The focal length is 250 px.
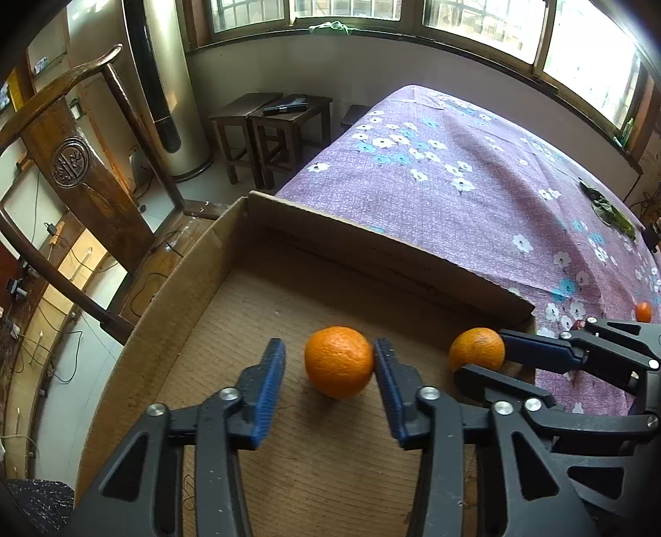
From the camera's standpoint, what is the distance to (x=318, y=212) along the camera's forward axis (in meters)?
0.14

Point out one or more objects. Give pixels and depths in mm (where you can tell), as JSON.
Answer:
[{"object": "purple flowered tablecloth", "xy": [475, 194], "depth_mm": 229}, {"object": "small orange", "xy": [643, 311]}, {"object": "wooden chair", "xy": [83, 174]}, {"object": "shallow cardboard box", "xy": [372, 244], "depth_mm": 142}]

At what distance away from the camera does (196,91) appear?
46.93 inches

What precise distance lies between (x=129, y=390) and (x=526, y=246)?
1.100 ft

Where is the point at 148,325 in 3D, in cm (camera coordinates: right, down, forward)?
(-9.5, 2.5, 10.7)

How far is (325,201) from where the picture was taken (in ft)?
0.68

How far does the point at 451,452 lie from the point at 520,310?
0.12 m

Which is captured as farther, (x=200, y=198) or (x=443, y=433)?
(x=200, y=198)

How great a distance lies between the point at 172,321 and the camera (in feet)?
0.40

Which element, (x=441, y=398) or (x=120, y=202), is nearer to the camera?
(x=441, y=398)

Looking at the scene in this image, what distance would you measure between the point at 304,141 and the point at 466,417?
5.016ft

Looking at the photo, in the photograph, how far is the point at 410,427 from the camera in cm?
6.5

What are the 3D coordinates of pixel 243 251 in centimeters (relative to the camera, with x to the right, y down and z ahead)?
(-5.9, -1.8, 16.6)

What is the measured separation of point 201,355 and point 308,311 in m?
0.07

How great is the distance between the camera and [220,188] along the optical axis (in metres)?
1.38

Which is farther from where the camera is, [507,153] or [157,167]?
[157,167]

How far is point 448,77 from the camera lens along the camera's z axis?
2.439ft

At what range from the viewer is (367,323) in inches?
5.91
